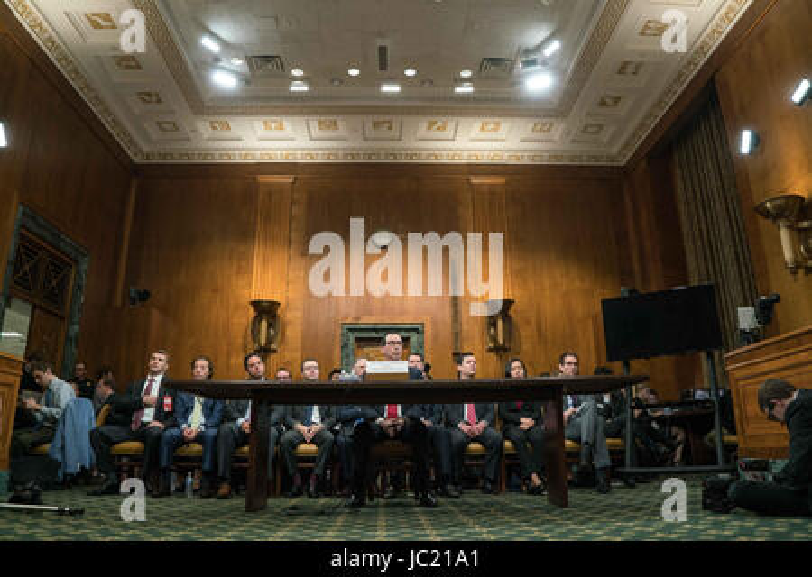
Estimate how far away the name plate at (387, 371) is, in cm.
345.1
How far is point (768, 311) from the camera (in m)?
5.305
